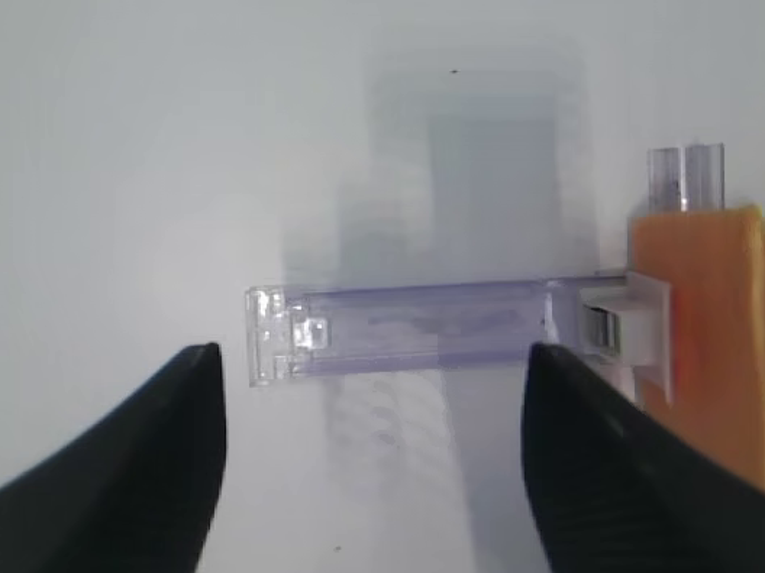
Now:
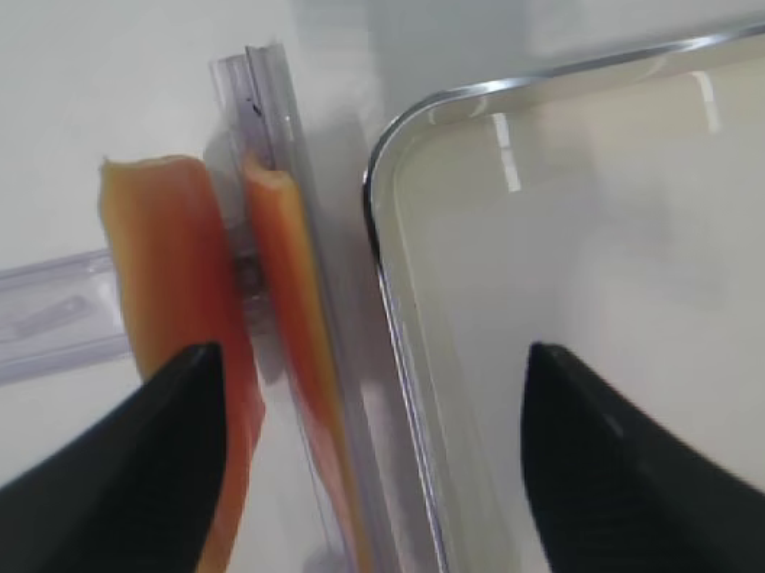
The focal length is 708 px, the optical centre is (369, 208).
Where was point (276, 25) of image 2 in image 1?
[703, 129]
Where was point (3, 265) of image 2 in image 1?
[465, 276]
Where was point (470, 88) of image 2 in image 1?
out of view
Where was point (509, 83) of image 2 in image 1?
out of view
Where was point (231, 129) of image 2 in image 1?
[654, 200]
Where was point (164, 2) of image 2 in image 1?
[624, 101]
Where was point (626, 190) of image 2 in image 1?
out of view
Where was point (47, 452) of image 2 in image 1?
[462, 431]
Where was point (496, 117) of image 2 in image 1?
out of view
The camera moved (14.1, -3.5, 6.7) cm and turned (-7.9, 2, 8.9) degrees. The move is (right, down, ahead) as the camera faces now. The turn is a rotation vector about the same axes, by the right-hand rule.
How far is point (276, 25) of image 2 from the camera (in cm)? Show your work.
Same point in image 1: (703, 129)
Lens distortion: small
With the camera's turn undone = (703, 129) rotated by (7.9, -2, -8.9) degrees = (659, -20)
Parallax in x = 659 − 276 = 383 px
Pixels from centre = 659 − 369 = 290 px
Depth = (focal length × move right − pixels from centre × move ahead) ÷ parallax = (708 × 14.1 − 290 × 6.7) ÷ 383 = (9982.8 − 1943) ÷ 383 = 8039.8 ÷ 383 = 21.0 cm
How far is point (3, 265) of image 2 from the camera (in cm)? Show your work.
Same point in image 1: (465, 276)
Lens distortion: small
With the camera's turn undone = (465, 276) rotated by (7.9, -2, -8.9) degrees = (442, 165)
Parallax in x = 442 − 3 = 439 px
Pixels from centre = 442 − 369 = 73 px
Depth = (focal length × move right − pixels from centre × move ahead) ÷ parallax = (708 × 14.1 − 73 × 6.7) ÷ 439 = (9982.8 − 489.1) ÷ 439 = 9493.7 ÷ 439 = 21.6 cm
